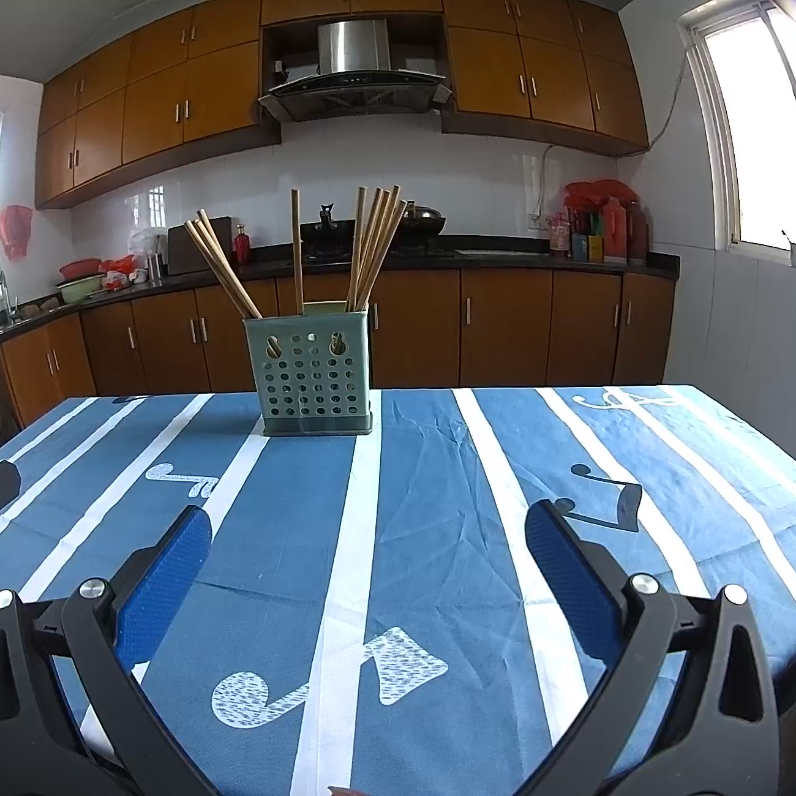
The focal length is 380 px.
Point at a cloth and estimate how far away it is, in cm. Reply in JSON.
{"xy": [371, 631], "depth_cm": 20.0}
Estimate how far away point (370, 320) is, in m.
1.52
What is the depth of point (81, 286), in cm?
171.4
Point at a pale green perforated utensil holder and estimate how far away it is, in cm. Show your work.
Position in the image: (310, 363)
Edge pixels: (253, 372), (368, 366)
Span in pixels = √((368 - 253)² + (372 - 366)²) = 115 px
Actual span ≈ 12.7 cm
Distance from the camera = focal length × actual span / span in pixels = 380 × 12.7 / 115 = 42.0 cm
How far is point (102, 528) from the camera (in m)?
0.27
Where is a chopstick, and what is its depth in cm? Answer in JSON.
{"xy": [357, 247], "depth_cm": 33.2}
